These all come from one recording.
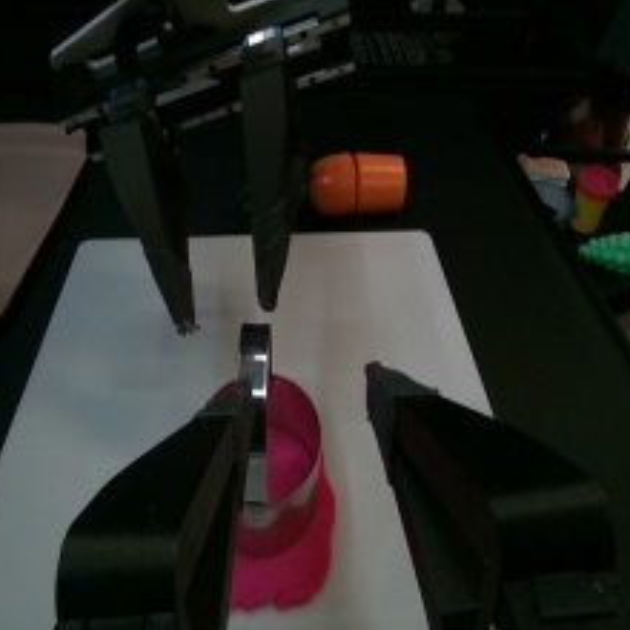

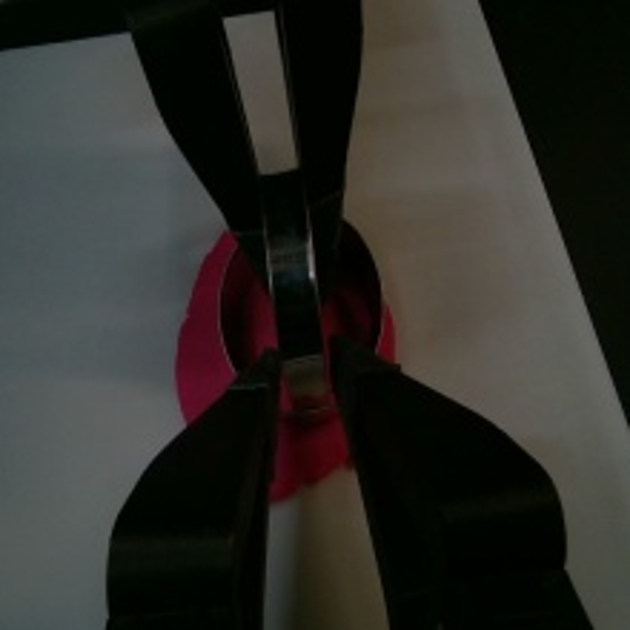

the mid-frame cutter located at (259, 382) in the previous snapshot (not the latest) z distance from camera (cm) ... 14.7
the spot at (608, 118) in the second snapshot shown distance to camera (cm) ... 19.8
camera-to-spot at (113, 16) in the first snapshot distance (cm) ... 18.3
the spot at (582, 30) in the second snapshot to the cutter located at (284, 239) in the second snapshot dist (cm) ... 18.2
